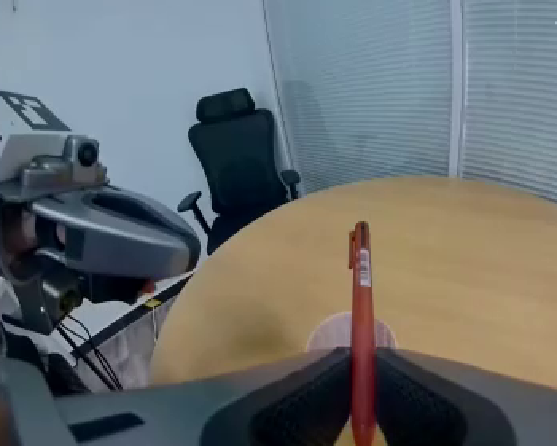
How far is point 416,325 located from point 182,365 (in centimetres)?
35.8

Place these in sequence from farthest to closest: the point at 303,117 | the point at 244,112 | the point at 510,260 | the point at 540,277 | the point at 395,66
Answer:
the point at 244,112
the point at 303,117
the point at 395,66
the point at 510,260
the point at 540,277

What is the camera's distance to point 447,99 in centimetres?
58.6

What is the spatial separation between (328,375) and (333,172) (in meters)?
1.285

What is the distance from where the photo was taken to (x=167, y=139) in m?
1.466

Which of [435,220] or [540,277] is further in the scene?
[435,220]

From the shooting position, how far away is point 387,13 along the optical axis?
626 millimetres

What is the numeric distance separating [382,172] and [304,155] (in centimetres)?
60.3

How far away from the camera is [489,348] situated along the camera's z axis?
20.2cm

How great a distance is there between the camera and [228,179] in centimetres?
156.2

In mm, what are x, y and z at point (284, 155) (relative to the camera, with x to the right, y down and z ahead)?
(26, -454, 1621)

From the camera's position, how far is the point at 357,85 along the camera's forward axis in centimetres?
88.8

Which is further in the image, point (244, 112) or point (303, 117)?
point (244, 112)

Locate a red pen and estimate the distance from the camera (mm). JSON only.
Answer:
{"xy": [358, 330], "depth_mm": 116}

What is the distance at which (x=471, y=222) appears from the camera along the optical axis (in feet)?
1.389

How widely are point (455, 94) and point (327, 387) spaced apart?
2.751 feet

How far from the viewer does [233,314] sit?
1.367ft

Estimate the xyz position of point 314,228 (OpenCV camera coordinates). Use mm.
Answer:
(87, 14, 592)
